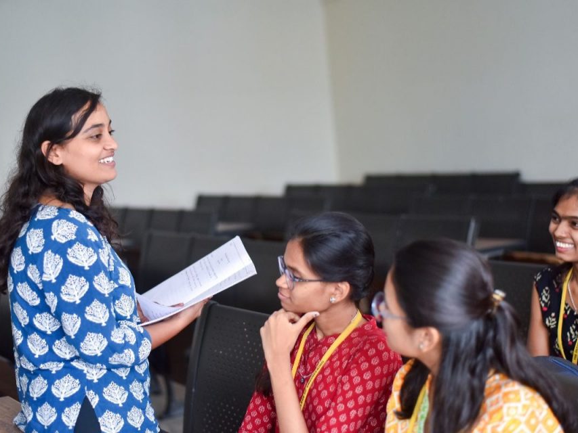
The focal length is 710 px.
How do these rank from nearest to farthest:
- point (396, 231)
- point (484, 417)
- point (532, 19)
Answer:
1. point (484, 417)
2. point (396, 231)
3. point (532, 19)

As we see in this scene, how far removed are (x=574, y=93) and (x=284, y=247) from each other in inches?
175

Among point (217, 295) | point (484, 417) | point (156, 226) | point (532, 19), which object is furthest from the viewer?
point (532, 19)

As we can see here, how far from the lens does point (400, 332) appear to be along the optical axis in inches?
46.6

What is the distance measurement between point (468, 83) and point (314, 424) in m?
6.30

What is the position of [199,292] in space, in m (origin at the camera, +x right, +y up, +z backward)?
(-0.22, -0.19, -1.74)

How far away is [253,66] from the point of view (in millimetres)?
8221

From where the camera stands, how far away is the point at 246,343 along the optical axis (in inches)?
71.4

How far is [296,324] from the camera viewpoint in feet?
4.89

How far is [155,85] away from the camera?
744 centimetres

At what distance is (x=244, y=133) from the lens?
322 inches

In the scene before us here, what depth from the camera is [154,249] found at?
12.0 ft

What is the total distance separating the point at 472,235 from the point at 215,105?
194 inches

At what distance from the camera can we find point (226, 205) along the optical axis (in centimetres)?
661

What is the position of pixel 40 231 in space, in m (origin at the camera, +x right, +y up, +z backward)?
(-0.50, -0.03, -1.44)

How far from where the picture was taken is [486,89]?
7.12 meters

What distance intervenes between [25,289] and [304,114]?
291 inches

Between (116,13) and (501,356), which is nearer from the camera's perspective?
(501,356)

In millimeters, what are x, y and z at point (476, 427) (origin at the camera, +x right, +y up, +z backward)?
(295, -335, -1134)

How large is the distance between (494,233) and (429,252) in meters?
3.49

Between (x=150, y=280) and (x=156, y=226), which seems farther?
(x=156, y=226)

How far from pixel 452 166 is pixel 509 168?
28.8 inches
